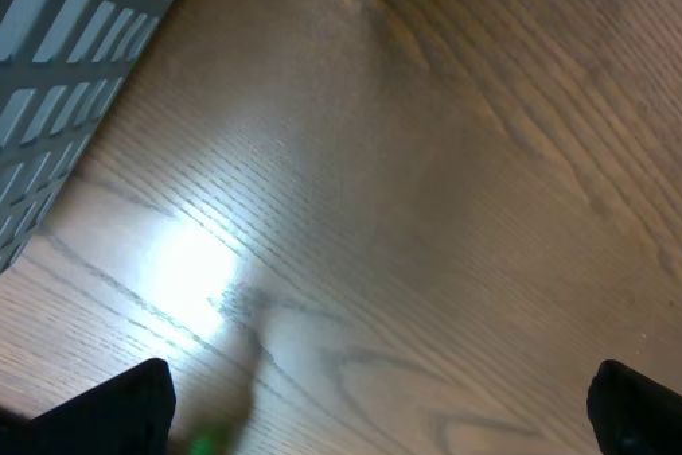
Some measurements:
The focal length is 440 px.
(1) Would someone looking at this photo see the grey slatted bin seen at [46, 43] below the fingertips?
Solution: No
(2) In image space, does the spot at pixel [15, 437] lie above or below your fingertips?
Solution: Below
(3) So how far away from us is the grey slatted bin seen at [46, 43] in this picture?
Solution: 14.9cm
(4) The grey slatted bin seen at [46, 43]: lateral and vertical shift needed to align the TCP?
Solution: Left by 11.4cm; up by 6.5cm
